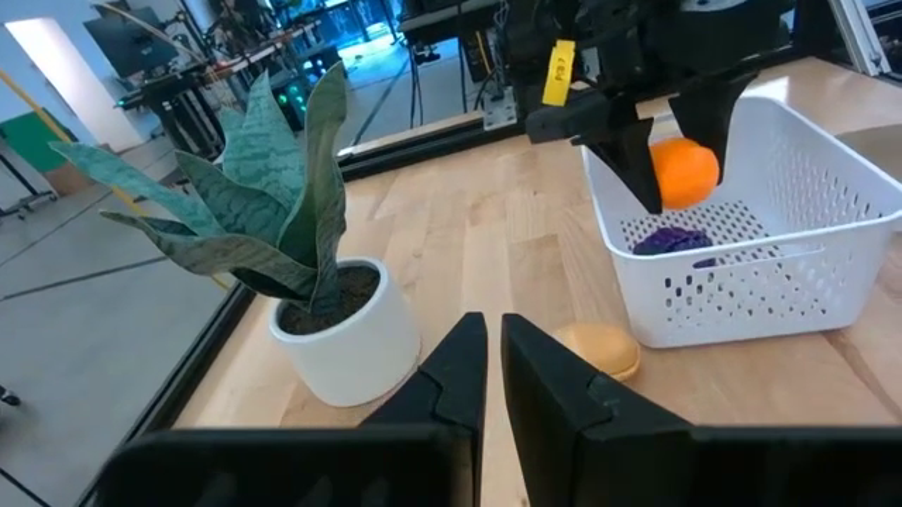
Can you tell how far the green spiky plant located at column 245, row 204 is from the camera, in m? 0.286
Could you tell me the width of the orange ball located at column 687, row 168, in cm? 4.2
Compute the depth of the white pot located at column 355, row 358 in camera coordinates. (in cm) 32.3
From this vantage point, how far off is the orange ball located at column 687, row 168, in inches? 12.2
